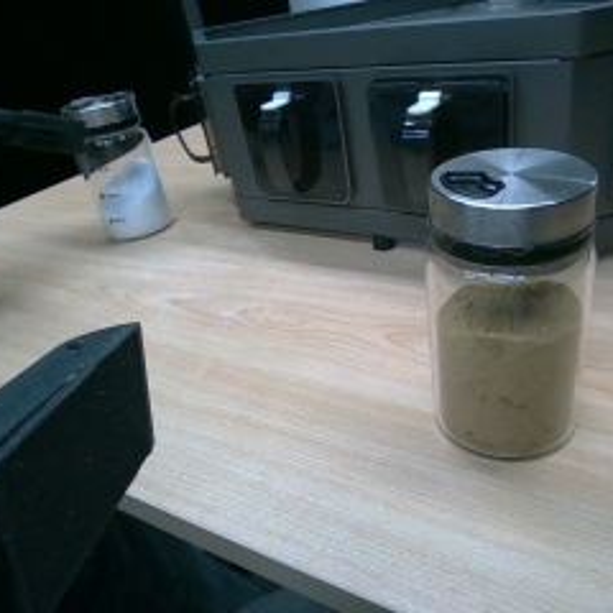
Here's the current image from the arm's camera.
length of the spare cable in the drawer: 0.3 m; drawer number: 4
**Please, the length of the brown jar seen at [512, 307]? Reply in plain English.**
I'd guess 112 millimetres.

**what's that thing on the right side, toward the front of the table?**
a glass shaker jar of brownish powder

**Could you tell me whether the brown jar seen at [512, 307] would fit into a gap 100 millimetres wide?**
Yes

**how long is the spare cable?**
0.3 m

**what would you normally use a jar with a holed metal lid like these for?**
it's for storing and sprinkling seasonings like salt or ground spices.

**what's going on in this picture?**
two glass shaker jars with metal lids, one of brownish powder and one of something white, sit on a light wood table by a dark grey container unit, with black gripper parts at the left.

